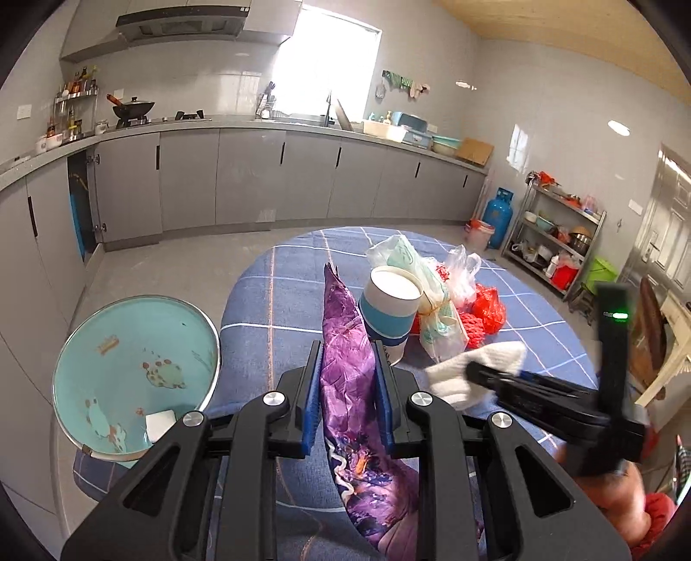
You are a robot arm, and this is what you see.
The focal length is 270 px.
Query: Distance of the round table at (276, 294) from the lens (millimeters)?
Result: 315 millimeters or so.
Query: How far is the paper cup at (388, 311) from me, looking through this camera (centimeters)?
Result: 23 centimeters from the camera.
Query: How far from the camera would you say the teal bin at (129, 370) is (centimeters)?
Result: About 29 centimeters from the camera.
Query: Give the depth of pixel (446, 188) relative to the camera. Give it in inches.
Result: Around 101 inches.
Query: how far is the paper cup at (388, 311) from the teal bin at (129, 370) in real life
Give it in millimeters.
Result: Looks like 382 millimeters.
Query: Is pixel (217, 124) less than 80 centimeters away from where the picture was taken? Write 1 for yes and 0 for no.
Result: 0
